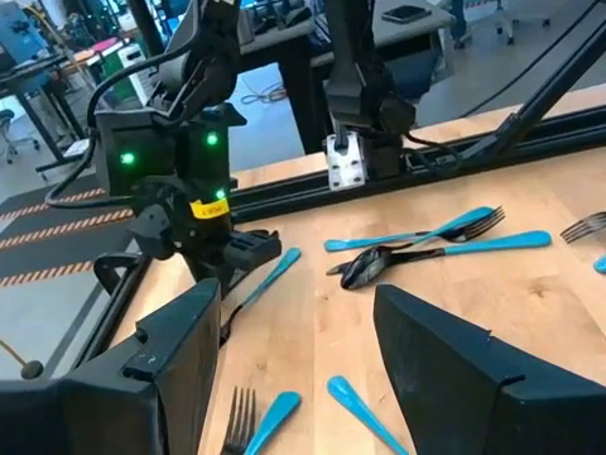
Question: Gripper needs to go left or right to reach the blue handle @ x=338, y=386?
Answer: Compared with the jaws, the blue handle @ x=338, y=386 is off to the right.

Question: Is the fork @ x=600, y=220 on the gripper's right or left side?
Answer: Compared with the jaws, the fork @ x=600, y=220 is off to the right.

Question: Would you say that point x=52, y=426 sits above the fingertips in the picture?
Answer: No.

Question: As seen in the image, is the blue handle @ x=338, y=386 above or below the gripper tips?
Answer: In the image, the blue handle @ x=338, y=386 is below the gripper tips.

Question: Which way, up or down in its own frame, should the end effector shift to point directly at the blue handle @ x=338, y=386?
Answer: For pointing at the blue handle @ x=338, y=386, the required vertical shift in the gripper frame is down.

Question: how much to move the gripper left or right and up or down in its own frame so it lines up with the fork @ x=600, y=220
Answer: Aligning the claw with the fork @ x=600, y=220 in the gripper's frame takes 315 mm to the right and 71 mm down.

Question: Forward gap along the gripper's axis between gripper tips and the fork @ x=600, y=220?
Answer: Along the gripper's pointing direction, the fork @ x=600, y=220 lies ahead of the fingertips by 285 mm.

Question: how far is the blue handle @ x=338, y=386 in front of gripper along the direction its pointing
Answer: For the fingertips to be even with the blue handle @ x=338, y=386, the arm must advance 188 mm.

